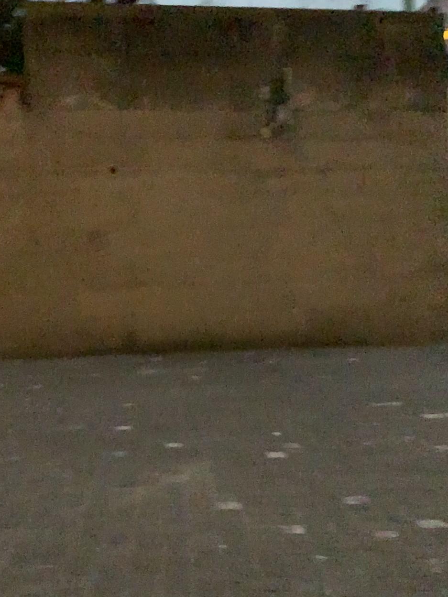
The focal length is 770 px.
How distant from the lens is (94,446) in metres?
4.25

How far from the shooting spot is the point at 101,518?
3.15 meters

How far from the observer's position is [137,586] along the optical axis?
2517mm

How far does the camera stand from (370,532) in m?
3.00

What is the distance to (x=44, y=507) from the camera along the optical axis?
3.26 m

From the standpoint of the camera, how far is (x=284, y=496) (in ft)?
11.3

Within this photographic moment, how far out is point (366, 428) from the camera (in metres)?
4.58

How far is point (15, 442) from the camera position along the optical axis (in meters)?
4.30

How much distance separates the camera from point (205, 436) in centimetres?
450
